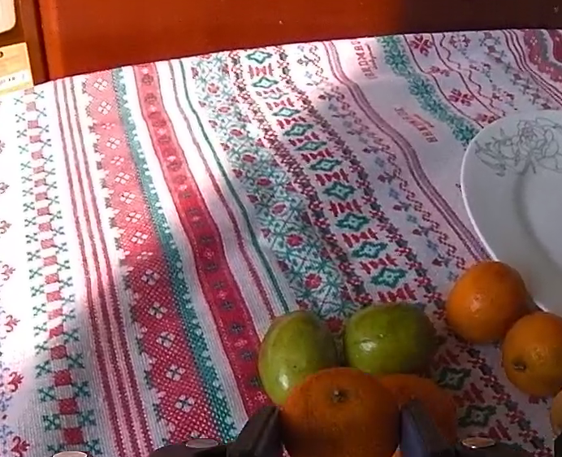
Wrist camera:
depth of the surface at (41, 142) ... 12.2in
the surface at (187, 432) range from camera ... 7.9in
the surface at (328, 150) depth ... 12.1in
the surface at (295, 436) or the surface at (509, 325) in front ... the surface at (295, 436)
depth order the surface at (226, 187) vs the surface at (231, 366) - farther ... the surface at (226, 187)
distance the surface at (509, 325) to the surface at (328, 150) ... 5.3in
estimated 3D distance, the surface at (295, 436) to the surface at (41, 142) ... 9.4in
